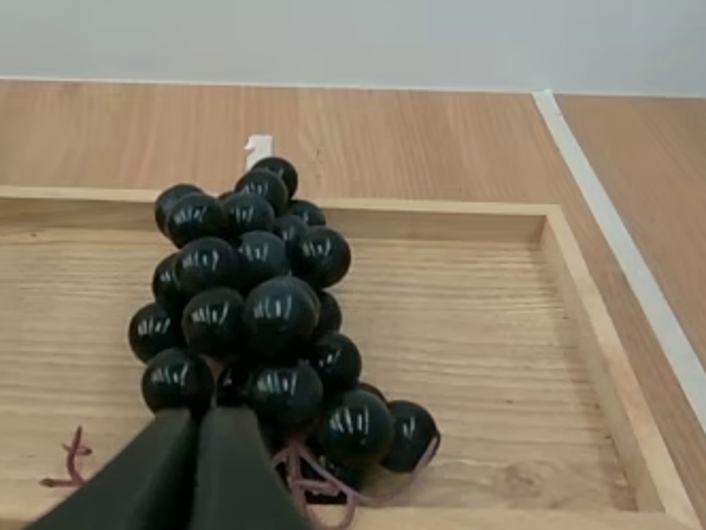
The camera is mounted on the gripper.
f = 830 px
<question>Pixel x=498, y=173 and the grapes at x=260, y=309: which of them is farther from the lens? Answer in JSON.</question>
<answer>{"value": "pixel x=498, y=173"}</answer>
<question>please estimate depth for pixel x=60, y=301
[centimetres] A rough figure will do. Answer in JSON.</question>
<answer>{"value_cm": 31}</answer>
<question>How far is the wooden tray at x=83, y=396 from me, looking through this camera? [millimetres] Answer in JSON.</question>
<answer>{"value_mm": 272}</answer>
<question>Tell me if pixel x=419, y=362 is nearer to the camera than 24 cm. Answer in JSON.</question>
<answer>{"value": false}</answer>
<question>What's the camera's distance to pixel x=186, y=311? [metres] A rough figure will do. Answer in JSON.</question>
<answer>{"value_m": 0.24}</answer>
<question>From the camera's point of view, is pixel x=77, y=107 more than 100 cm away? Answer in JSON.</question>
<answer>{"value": false}</answer>
